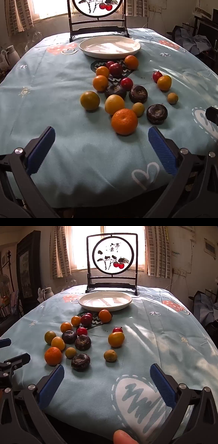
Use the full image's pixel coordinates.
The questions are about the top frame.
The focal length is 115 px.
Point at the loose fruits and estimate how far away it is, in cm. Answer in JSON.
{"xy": [124, 91], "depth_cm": 24.4}
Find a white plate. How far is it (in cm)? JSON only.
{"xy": [109, 47], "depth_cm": 47.4}
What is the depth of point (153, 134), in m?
0.100
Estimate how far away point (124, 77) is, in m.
0.318
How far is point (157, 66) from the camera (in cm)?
34.8
